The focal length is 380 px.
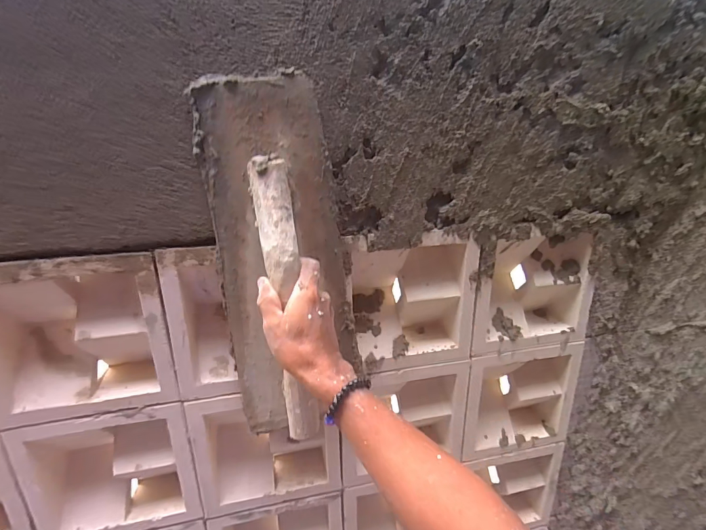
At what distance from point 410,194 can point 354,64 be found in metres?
0.156

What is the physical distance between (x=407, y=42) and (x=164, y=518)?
0.687 m

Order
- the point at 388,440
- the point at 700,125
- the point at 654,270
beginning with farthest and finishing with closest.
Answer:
1. the point at 654,270
2. the point at 700,125
3. the point at 388,440

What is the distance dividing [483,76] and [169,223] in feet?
1.286

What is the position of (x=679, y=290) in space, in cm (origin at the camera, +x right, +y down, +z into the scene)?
(53.8, 4.2, 63.3)

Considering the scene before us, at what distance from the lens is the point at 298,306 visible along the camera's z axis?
38.0 centimetres

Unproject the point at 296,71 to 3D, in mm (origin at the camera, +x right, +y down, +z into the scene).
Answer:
(-58, -198, 394)

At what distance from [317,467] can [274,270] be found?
37.4cm

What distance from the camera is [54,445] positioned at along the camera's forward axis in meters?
0.496

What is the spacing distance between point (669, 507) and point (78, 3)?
4.215 feet

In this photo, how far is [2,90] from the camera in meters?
0.347

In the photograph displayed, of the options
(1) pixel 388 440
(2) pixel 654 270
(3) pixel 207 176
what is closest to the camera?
(1) pixel 388 440

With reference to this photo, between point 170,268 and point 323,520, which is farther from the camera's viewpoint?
point 323,520

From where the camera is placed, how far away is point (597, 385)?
659mm

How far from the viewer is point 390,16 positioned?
1.323 ft

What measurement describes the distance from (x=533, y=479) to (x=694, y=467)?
385 mm

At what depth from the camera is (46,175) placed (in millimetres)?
370

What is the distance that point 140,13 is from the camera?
13.90 inches

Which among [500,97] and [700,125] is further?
[700,125]

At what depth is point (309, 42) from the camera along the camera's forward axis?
39.3cm

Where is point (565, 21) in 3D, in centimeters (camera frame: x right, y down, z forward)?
(24.5, -28.1, 44.3)

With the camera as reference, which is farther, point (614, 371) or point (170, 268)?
point (614, 371)

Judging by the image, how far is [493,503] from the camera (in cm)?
31.4
